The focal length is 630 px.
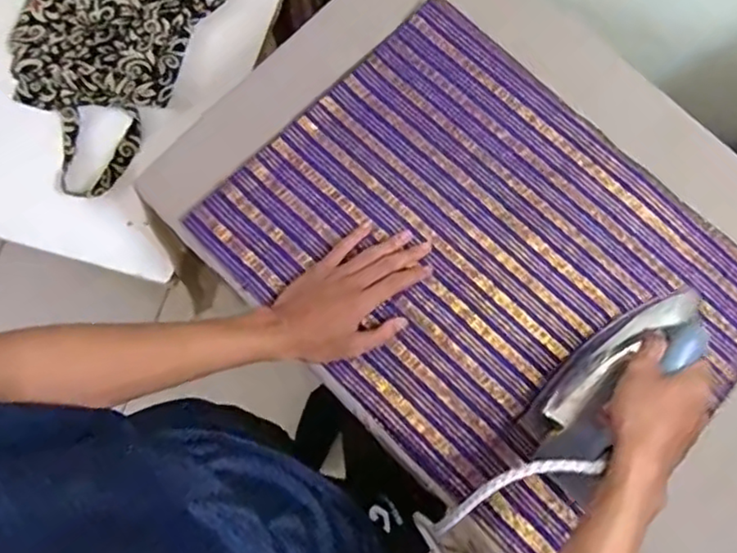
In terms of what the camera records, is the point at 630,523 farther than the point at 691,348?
No

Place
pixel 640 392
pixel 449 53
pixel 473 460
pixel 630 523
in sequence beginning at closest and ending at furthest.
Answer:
1. pixel 630 523
2. pixel 640 392
3. pixel 473 460
4. pixel 449 53

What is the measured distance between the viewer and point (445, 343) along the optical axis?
2.035ft

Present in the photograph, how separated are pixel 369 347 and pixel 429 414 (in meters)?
0.08

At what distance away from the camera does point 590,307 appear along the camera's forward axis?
624mm

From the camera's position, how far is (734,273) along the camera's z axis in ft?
2.01

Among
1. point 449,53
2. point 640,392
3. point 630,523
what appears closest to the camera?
point 630,523

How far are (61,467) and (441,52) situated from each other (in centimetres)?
51.6

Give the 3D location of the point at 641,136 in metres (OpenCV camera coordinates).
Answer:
(0.353, -0.182, 0.780)

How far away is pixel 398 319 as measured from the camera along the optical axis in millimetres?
618

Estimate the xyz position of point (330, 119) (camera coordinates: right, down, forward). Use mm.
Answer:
(-40, -166, 653)

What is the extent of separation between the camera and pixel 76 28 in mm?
791

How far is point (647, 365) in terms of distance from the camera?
499 millimetres

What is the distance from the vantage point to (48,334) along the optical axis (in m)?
0.42

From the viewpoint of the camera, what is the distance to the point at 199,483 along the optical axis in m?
0.47

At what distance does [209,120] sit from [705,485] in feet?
2.19

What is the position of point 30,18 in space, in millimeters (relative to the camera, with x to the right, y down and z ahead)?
(-433, -334, 804)

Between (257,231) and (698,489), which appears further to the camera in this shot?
(698,489)

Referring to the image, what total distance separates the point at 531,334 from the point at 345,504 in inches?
9.76

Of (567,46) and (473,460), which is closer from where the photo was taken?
(473,460)

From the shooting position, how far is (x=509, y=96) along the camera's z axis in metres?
0.65

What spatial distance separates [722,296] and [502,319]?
0.22 meters

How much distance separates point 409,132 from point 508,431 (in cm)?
31.5
